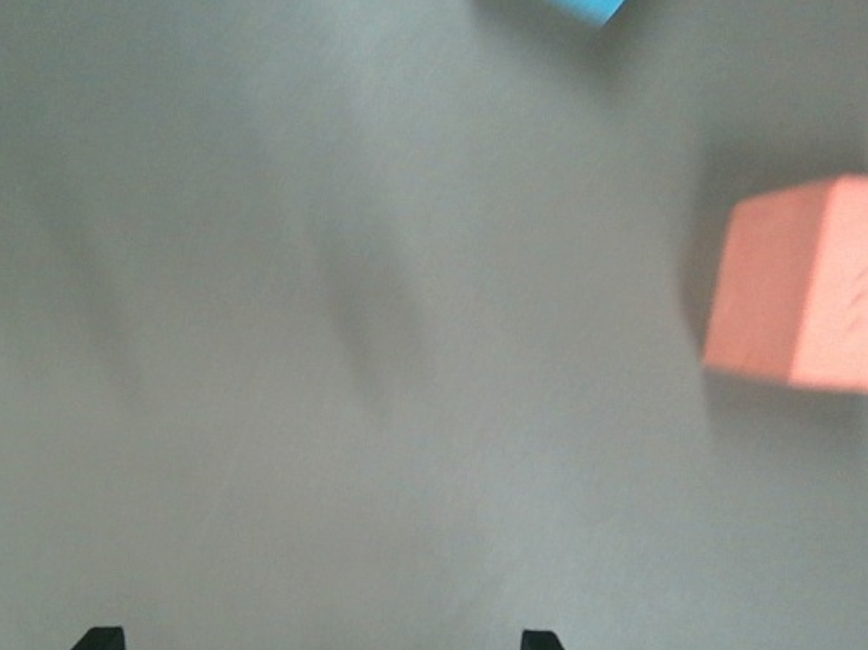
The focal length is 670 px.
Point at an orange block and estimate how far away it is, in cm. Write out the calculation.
Location: (815, 282)
Opposite edges: (808, 185), (808, 386)
Size in the image = 386 − 185 = 201 px
True size ≈ 6.4 cm
Depth = focal length × true size / size in the image = 670 × 6.4 / 201 = 21.3 cm
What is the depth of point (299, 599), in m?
0.286
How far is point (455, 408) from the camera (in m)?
0.272
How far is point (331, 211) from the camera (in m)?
0.260
